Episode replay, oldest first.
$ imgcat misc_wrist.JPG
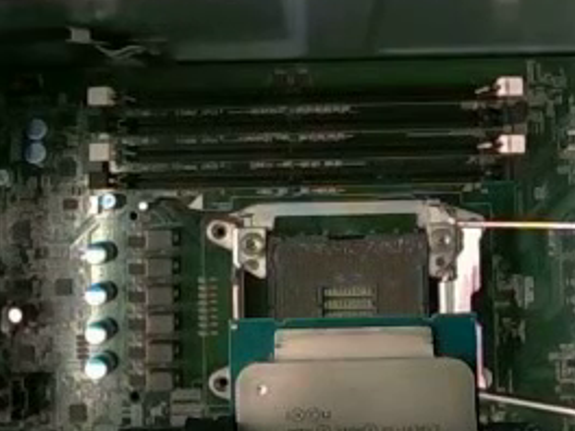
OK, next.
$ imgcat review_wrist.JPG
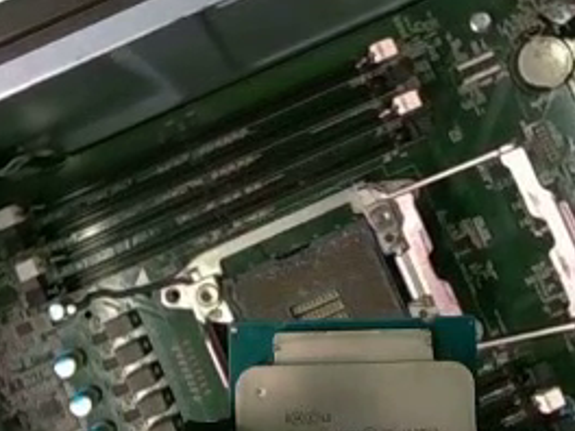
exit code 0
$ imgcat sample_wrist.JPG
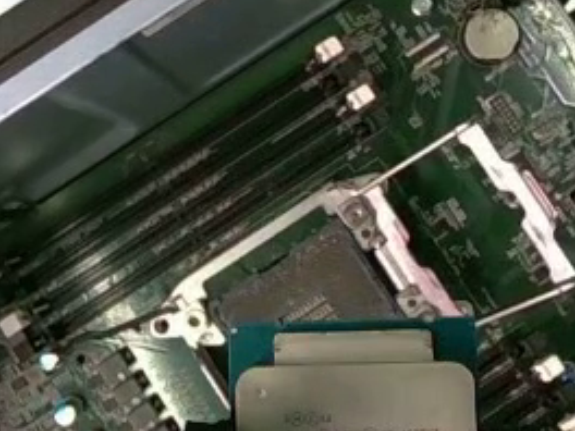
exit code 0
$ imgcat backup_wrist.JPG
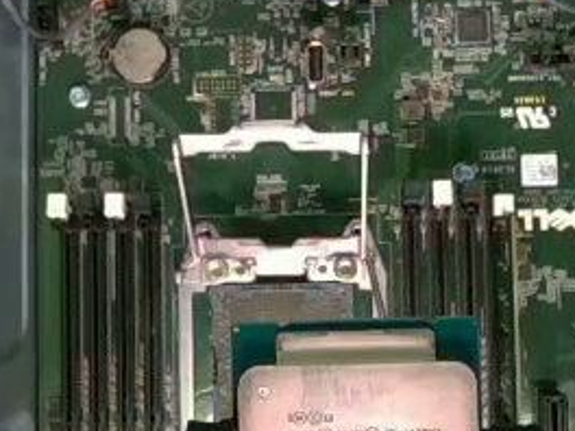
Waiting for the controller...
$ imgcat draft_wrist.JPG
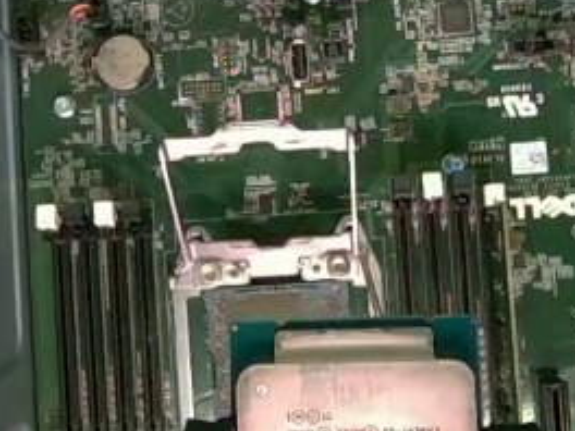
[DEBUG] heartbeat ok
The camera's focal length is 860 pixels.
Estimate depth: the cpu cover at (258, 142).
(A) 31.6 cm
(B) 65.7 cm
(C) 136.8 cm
A
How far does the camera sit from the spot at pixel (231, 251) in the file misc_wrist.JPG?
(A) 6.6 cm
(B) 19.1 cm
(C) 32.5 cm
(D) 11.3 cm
C
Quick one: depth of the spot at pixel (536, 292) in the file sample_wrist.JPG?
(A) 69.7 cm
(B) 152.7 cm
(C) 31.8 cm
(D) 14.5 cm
C
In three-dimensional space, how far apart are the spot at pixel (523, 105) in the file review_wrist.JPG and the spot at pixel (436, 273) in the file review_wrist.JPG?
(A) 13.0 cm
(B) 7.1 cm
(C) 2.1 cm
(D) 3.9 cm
B
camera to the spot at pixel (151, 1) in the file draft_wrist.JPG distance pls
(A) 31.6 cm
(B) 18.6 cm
A
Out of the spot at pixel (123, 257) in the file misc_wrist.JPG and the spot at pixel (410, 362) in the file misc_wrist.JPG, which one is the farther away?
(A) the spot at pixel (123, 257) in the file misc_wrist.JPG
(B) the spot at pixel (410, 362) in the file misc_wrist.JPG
A
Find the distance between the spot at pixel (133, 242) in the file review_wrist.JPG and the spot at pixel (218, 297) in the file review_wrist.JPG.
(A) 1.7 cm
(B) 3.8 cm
B
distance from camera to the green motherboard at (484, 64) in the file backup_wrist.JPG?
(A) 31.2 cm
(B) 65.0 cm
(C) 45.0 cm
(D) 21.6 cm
A
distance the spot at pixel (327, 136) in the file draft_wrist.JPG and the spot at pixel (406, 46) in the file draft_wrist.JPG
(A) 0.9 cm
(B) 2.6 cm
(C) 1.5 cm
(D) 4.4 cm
D
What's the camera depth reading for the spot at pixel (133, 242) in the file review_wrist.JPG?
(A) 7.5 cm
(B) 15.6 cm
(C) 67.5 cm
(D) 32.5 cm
D
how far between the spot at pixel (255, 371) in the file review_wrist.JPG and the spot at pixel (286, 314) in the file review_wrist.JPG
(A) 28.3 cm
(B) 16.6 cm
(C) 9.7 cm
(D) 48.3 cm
B
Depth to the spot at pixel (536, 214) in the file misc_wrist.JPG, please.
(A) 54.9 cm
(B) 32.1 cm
B
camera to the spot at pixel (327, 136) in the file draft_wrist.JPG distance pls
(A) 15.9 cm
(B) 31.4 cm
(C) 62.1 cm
B
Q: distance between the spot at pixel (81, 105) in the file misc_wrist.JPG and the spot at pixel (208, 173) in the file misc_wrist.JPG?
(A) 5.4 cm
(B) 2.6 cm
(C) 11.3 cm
A
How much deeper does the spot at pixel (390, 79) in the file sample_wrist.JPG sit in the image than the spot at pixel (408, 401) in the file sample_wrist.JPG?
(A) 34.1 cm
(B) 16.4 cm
B
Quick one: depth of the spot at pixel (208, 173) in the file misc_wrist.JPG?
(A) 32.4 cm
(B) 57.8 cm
A
